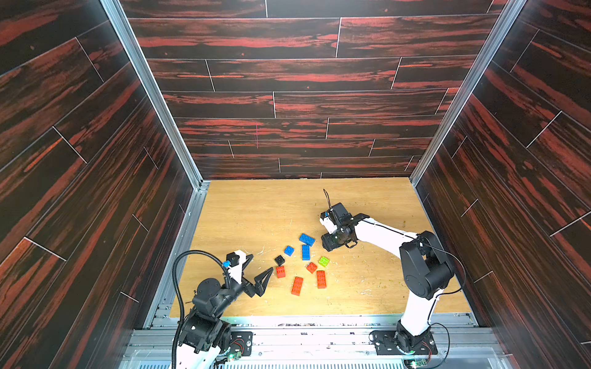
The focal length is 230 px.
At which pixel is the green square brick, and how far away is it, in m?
(323, 261), 0.924 m
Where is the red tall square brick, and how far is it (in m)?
(281, 271), 0.879 m
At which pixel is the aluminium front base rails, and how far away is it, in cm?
(280, 342), 76.2 cm
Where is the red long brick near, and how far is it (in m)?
(295, 290), 0.850 m
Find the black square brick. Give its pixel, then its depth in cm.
(279, 259), 92.4 cm
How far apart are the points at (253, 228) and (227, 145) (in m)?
0.41
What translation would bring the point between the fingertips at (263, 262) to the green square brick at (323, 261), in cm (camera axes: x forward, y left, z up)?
18.3, -22.1, -4.2
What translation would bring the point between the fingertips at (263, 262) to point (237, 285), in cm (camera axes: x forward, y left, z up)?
-8.5, 6.3, -4.5
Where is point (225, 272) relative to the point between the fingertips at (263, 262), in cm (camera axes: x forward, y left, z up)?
-10.9, 9.1, -0.1
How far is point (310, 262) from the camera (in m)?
0.93
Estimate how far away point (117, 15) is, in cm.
67.9
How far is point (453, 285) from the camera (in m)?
0.88
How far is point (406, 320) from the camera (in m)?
0.64
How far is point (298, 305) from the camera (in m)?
0.84
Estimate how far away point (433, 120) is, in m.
0.98
